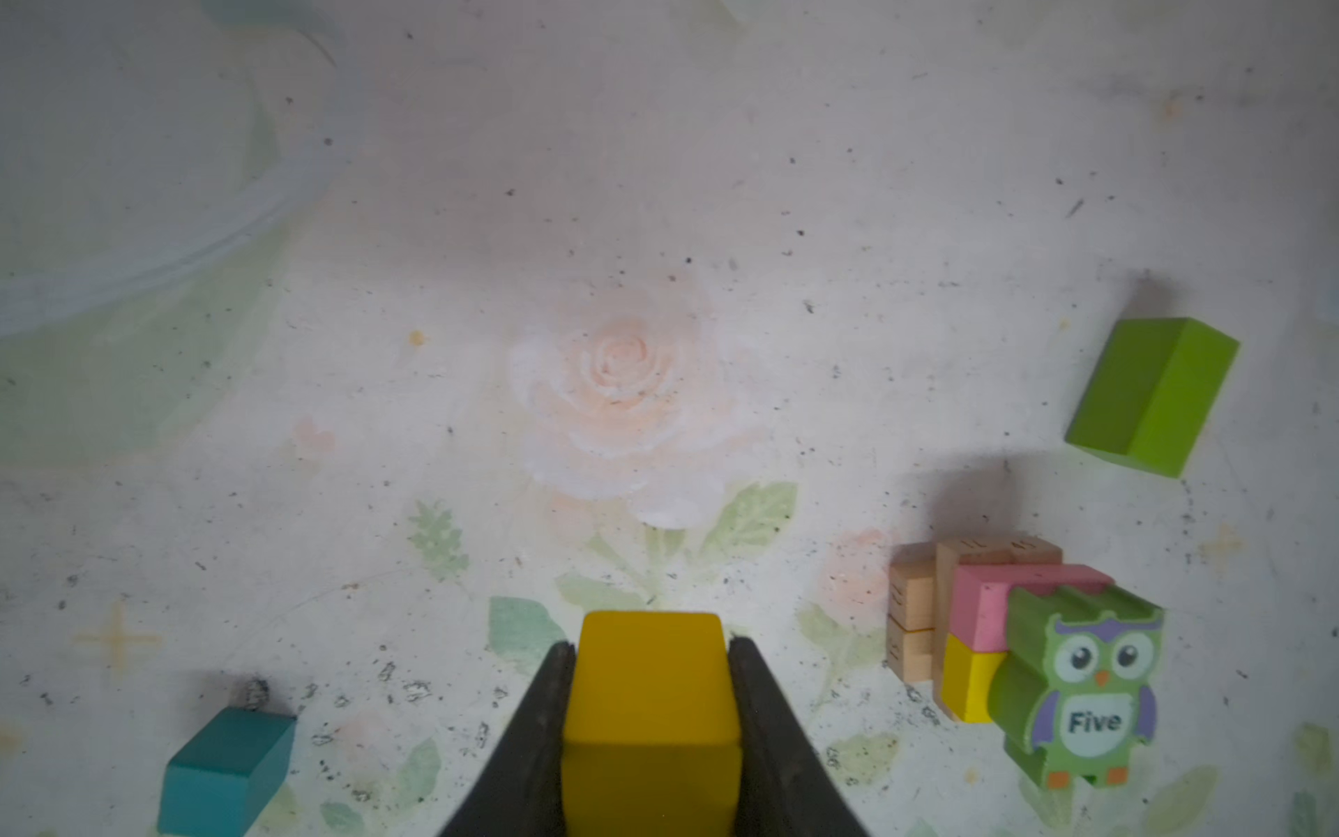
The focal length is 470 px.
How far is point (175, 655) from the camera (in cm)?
20.6
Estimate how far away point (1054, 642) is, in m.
0.174
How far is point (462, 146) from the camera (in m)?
0.193
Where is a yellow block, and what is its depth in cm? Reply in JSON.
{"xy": [653, 757], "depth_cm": 7.2}
